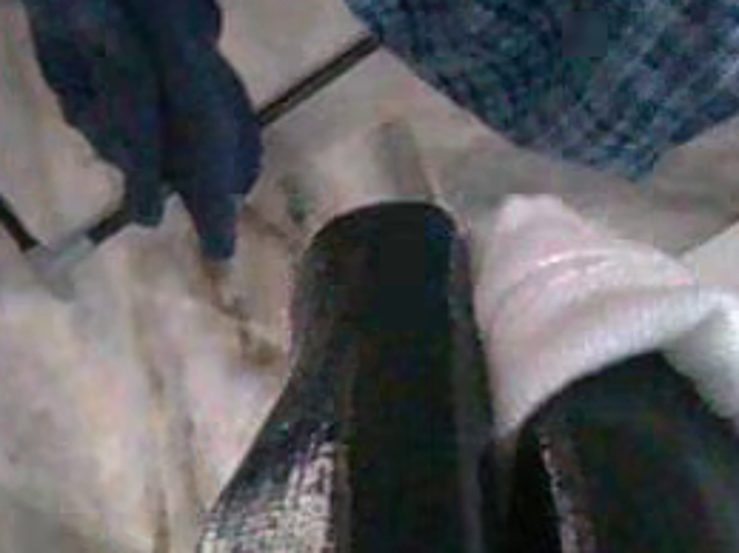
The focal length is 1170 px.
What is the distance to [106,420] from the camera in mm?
911

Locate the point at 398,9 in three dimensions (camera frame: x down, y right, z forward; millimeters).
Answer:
(-131, 14, 556)

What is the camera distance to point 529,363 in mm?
68

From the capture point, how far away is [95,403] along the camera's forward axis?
36.21 inches

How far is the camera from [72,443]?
0.906 metres

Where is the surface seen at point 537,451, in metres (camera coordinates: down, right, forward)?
(0.009, 0.009, 0.063)

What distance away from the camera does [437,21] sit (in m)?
0.551

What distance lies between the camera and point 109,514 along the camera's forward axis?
87.3 centimetres

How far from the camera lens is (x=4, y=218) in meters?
0.913

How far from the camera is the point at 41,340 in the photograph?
958 millimetres

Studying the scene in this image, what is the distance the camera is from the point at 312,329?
0.076 meters

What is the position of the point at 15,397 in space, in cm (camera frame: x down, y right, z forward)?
(9.5, -28.2, 93.5)
